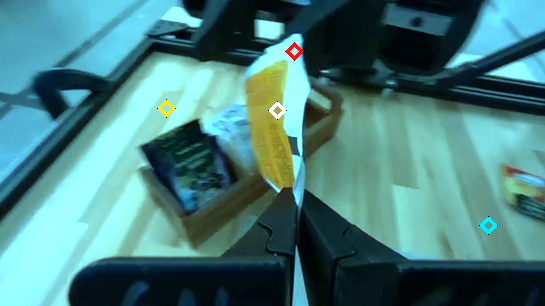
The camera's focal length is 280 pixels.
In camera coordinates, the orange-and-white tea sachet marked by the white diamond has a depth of 108 mm.
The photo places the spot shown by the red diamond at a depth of 112 mm.
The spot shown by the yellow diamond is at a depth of 409 mm.
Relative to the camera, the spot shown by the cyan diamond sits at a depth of 318 mm.
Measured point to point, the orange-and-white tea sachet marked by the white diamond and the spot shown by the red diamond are 26 mm apart.
